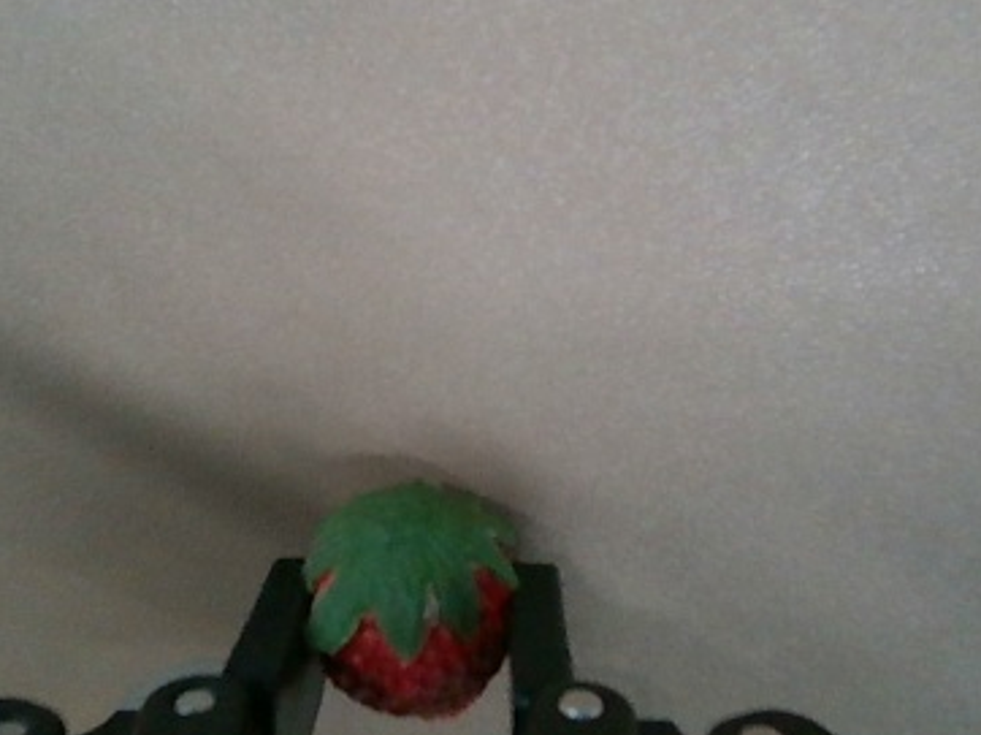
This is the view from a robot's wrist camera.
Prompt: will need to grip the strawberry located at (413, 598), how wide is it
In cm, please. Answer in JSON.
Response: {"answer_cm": 2.7}

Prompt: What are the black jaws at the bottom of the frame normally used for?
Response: Gripping and holding objects

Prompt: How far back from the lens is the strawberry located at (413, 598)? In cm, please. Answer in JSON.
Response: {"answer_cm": 13.7}

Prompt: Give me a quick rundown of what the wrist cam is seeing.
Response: A red strawberry with a green leafy cap sits between two black gripper fingers at the bottom of the view. Behind it is a plain beige-grey surface with a soft shadow running off to the left. Nothing else is on the surface.

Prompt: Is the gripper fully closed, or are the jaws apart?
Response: Jaws apart, with an object between them

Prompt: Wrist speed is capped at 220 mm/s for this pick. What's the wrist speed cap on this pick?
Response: The wrist speed is capped at 220 mm/s.

